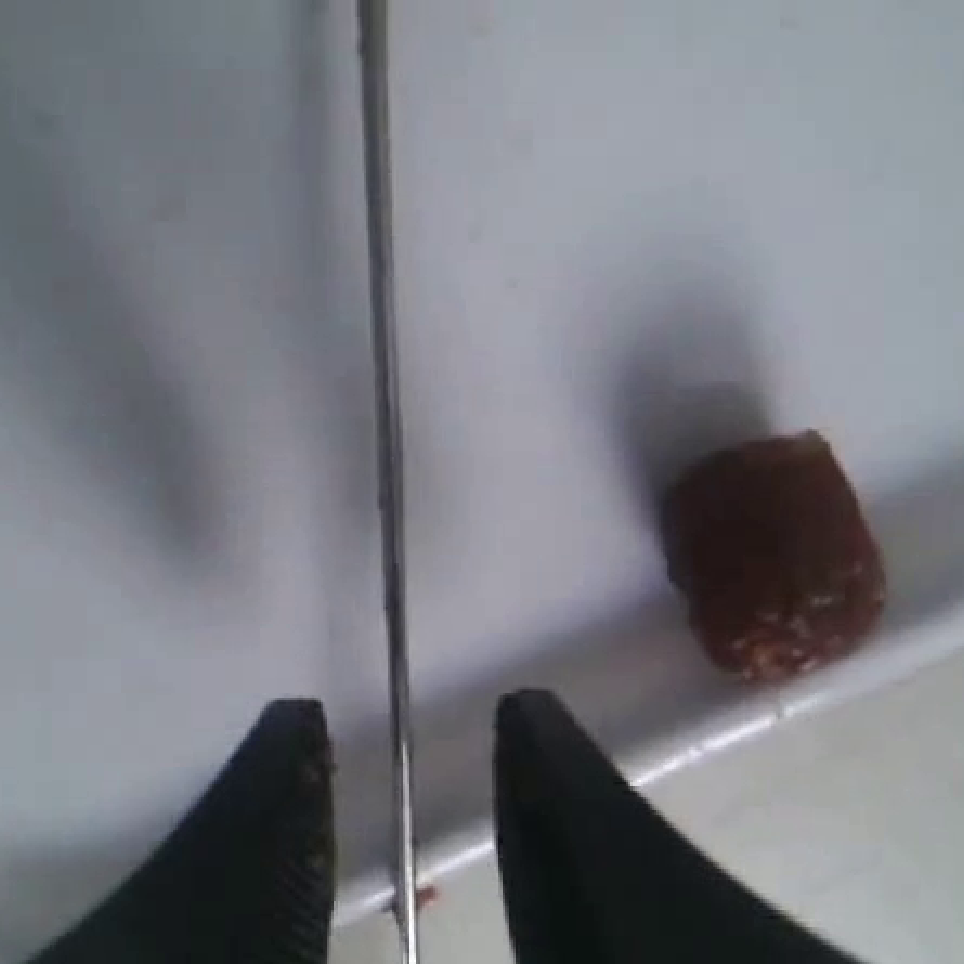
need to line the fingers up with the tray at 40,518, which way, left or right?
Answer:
Left.
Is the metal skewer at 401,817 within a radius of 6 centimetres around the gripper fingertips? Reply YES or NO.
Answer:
YES.
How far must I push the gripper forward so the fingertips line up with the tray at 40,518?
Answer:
Around 1.8 centimetres.
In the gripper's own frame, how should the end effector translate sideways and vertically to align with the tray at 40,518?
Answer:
Left by 4.3 centimetres / up by 2.4 centimetres.
